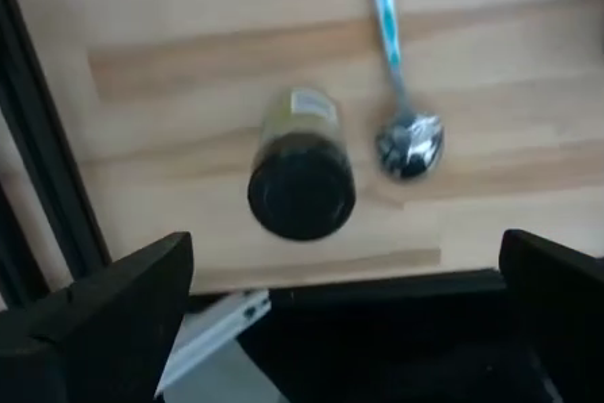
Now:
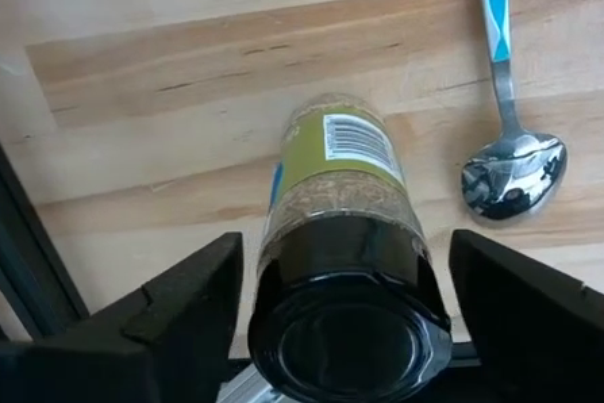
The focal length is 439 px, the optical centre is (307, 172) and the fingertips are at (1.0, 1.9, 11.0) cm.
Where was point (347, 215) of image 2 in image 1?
[305, 133]
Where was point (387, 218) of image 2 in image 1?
[327, 137]
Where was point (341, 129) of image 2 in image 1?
[301, 97]
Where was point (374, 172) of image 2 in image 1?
[321, 117]
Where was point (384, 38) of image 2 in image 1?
[322, 50]
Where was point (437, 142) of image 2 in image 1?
[360, 121]
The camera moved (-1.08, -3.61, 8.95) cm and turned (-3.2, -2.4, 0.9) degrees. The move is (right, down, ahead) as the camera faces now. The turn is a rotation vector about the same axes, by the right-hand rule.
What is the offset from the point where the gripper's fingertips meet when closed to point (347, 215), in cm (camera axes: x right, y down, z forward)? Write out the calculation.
In image 1: (305, 133)
Lens distortion: small
Without the rotation = (305, 133) rotated by (3.2, 2.4, -0.9) degrees = (323, 108)
Disparity in y = 108 - 215 = -107 px
Pixels from centre = 108 - 172 = -64 px
Depth = (focal length * move down - pixels from centre * move ahead) / disparity = (439 * (-3.61) - (-64) * 8.95) / (-107) = (-1584.79 - (-572.8)) / (-107) = -1011.99 / (-107) = 9.5 cm
Right of the camera = (x - centre x) * depth / focal length = (347 - 307) * 9.5 / 439 = 0.9 cm
Down from the camera = (y - centre y) * depth / focal length = (215 - 172) * 9.5 / 439 = 0.9 cm
Offset = (right, down, depth) - fingertips = (0.9, 0.9, 9.5) - (1.0, 1.9, 11.0) = (-0.1, -1.0, -1.5) cm
Would the fingertips close on that exact spot? maybe
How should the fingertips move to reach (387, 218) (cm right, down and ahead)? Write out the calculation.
In image 1: (327, 137)
Lens distortion: small
Without the rotation = (327, 137) rotated by (3.2, 2.4, -0.9) degrees = (345, 112)
Disparity in y = 112 - 218 = -106 px
Pixels from centre = 112 - 172 = -60 px
Depth = (focal length * move down - pixels from centre * move ahead) / disparity = (439 * (-3.61) - (-60) * 8.95) / (-106) = (-1584.79 - (-537)) / (-106) = -1047.79 / (-106) = 9.9 cm
Right of the camera = (x - centre x) * depth / focal length = (387 - 307) * 9.9 / 439 = 1.8 cm
Down from the camera = (y - centre y) * depth / focal length = (218 - 172) * 9.9 / 439 = 1.0 cm
Offset = (right, down, depth) - fingertips = (1.8, 1.0, 9.9) - (1.0, 1.9, 11.0) = (0.8, -0.9, -1.1) cm
Would the fingertips close on that exact spot? maybe
